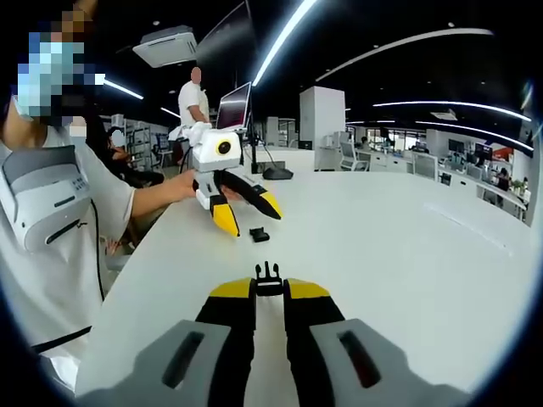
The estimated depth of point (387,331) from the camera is 0.09 m.
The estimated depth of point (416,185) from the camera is 0.57 m.
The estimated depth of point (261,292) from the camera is 0.12 m.
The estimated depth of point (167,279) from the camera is 0.15 m.
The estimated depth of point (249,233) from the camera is 0.25 m.
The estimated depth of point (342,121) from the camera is 4.62 m.
